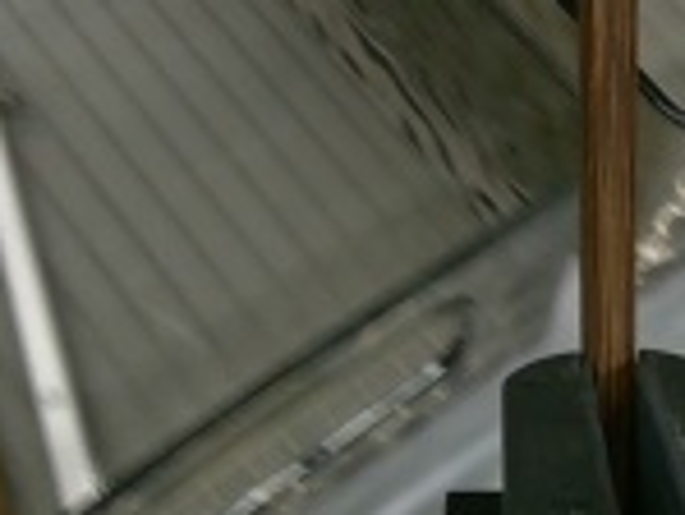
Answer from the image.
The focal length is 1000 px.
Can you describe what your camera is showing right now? A brown stick stands upright on the right, between the dark jaws of the gripper. Behind it is a greyish surface with parallel diagonal lines, bordered by a shiny edge with a long rounded shape. A pale, straight bar runs down the left side.
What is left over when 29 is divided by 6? A remainder of 5
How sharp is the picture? Quite blurry, especially the background.
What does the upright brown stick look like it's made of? It looks like it's made of wood.
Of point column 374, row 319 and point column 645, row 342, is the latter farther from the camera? Yes
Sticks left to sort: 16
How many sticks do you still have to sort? I still have 16 sticks to sort.
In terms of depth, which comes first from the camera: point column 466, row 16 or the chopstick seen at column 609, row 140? chopstick seen at column 609, row 140
